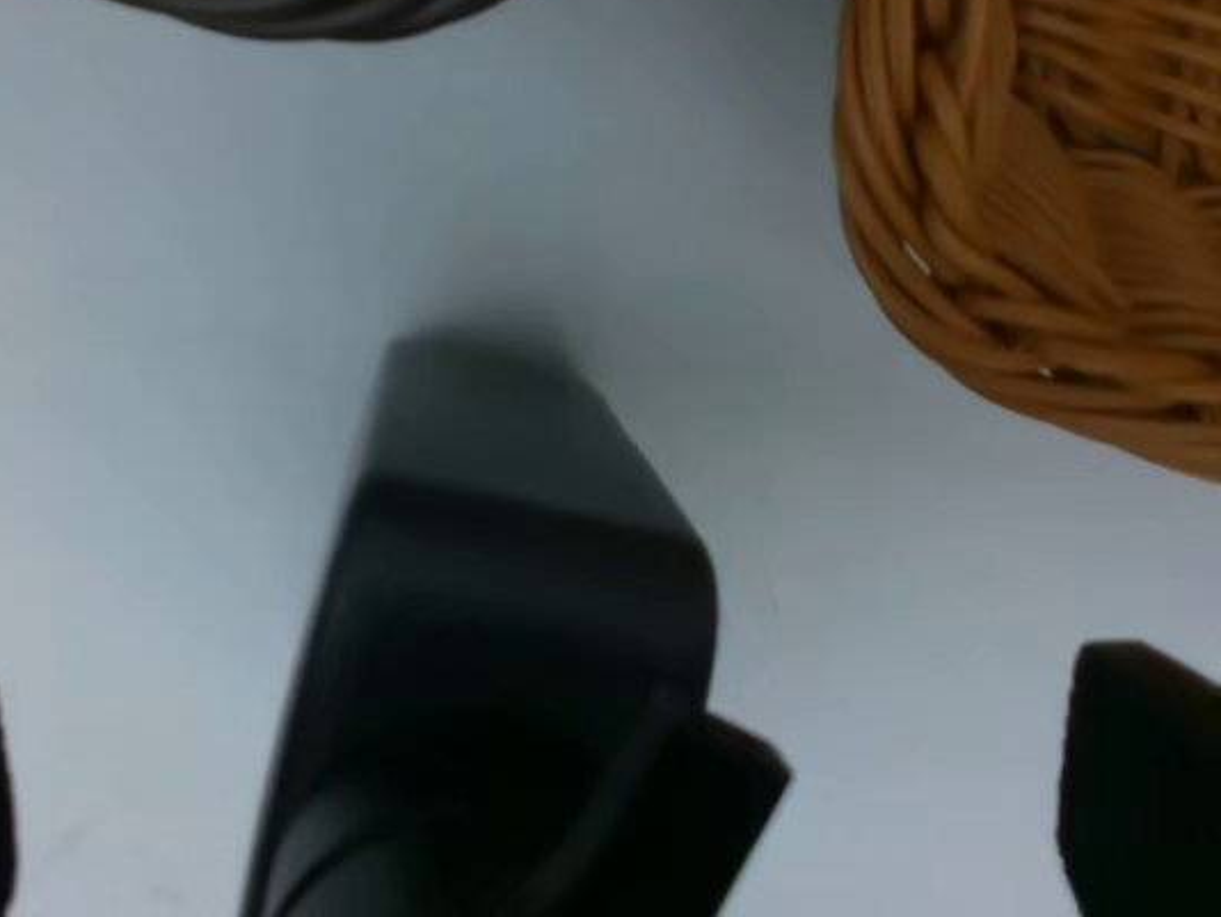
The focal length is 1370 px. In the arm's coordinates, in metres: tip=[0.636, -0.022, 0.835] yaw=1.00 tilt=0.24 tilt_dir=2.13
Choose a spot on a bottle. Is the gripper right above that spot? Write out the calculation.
Bottle: pixel (490, 600)
Where the gripper would land: (541, 729)
Error right in the image ~ -0.005 m
Error up in the image ~ 0.011 m
Image right, in the arm's axes = (cos(yaw), sin(yaw)) = (cos(1.00), sin(1.00)) = (0.540, 0.841)
Image up, in the arm's axes = (-sin(yaw), cos(yaw)) = (-0.841, 0.540)
Move = error right * image right + error up * image up = -0.005 * (0.540, 0.841) + 0.011 * (-0.841, 0.540) = (-0.012, 0.002) m
Goal = tip + move = (0.636, -0.022) + (-0.012, 0.002) = (0.624, -0.020) m
Length of the move = sqrt((-0.012)**2 + 0.002**2) = 0.012 m
Lined up (within 0.02 m)? 0.012 < 0.02, so yes
